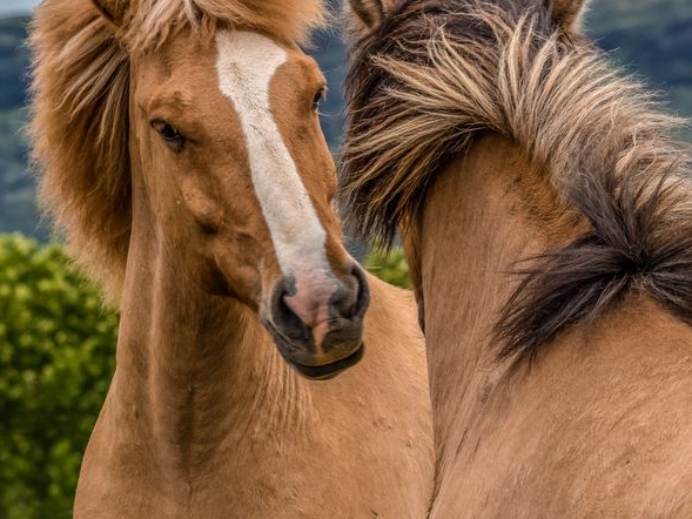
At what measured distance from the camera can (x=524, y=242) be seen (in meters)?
6.67

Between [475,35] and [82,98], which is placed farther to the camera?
[82,98]

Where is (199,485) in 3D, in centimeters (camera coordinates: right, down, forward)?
(-43, 66, 860)

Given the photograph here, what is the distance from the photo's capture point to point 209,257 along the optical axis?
25.9 feet

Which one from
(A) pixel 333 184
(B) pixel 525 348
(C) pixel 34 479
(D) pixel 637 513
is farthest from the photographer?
(C) pixel 34 479

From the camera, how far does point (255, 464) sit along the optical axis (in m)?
8.59

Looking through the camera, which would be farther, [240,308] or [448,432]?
[240,308]

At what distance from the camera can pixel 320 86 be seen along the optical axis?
8.02 meters

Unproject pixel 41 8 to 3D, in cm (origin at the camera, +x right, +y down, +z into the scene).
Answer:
(-94, -78, 917)

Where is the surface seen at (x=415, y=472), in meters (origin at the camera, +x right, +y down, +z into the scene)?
(0.21, 0.66, 9.14)

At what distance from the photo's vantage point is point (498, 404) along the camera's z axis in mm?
6431

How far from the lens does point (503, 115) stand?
22.6ft

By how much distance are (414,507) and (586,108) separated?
2610 mm

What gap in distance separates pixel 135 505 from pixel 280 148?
172 centimetres

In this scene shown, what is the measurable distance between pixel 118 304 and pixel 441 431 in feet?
9.06

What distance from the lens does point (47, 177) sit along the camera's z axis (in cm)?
929

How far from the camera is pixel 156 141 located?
813cm

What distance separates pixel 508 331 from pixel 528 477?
69cm

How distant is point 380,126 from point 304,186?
0.24 m

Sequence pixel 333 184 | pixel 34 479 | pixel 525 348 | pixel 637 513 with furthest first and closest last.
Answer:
1. pixel 34 479
2. pixel 333 184
3. pixel 525 348
4. pixel 637 513

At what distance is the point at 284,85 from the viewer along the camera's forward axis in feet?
25.5

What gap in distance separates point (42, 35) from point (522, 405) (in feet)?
10.9
